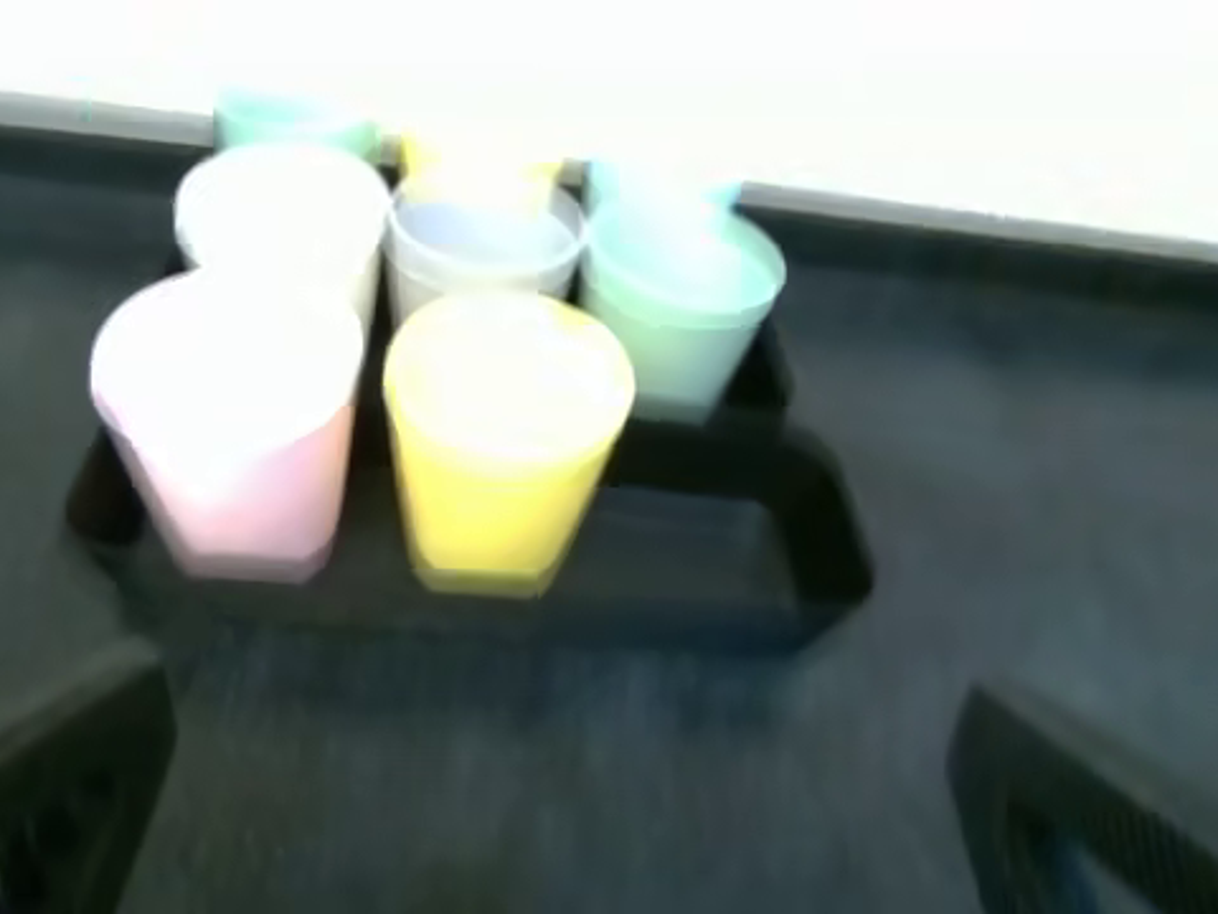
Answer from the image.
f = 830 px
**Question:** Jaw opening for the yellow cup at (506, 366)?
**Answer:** 63 mm

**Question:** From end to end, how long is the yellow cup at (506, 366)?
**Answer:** 100 mm

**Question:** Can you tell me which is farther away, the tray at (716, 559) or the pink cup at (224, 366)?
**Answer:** The tray

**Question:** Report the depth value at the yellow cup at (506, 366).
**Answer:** 273 mm

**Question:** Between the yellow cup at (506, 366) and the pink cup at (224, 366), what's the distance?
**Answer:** 92 mm

